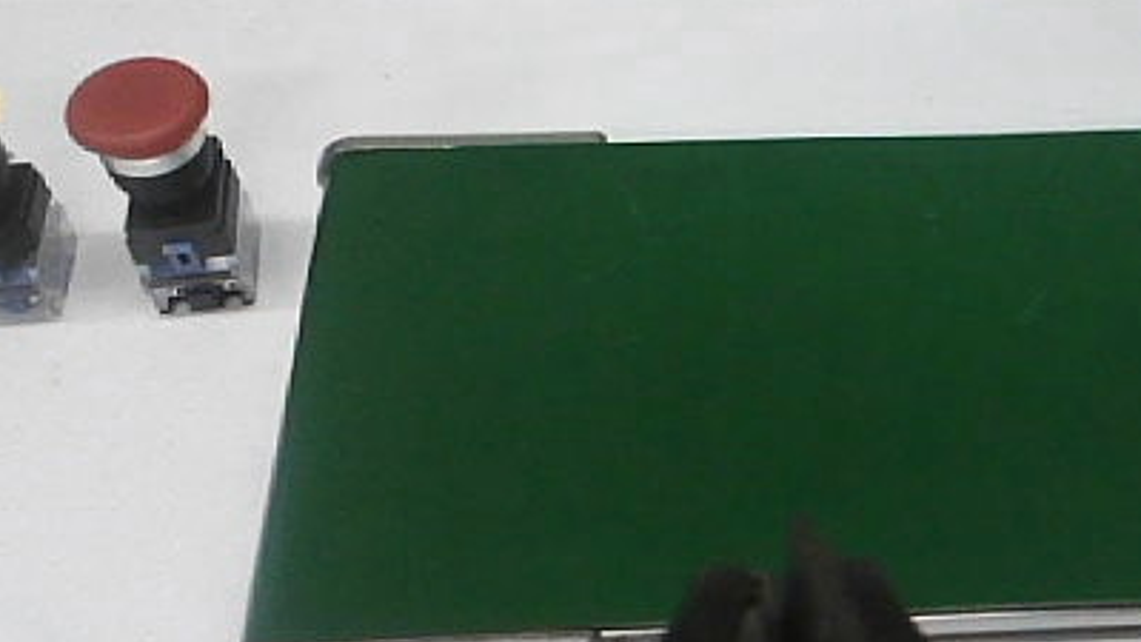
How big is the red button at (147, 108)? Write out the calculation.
True size ≈ 3.7 cm
Opposite edges: (67, 108), (206, 108)
Size in the image = 206 − 67 = 139 px
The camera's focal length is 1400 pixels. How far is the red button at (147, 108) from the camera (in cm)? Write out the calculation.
Distance from the camera = focal length × true size ÷ size in the image = 1400 × 3.7 ÷ 139 = 37.3 cm
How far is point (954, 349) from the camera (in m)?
0.36
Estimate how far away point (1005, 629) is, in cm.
31.6
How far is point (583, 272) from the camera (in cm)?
37.2
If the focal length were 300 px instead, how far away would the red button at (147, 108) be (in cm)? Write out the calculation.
Distance from the camera = focal length × true size ÷ size in the image = 300 × 3.7 ÷ 139 = 8.0 cm
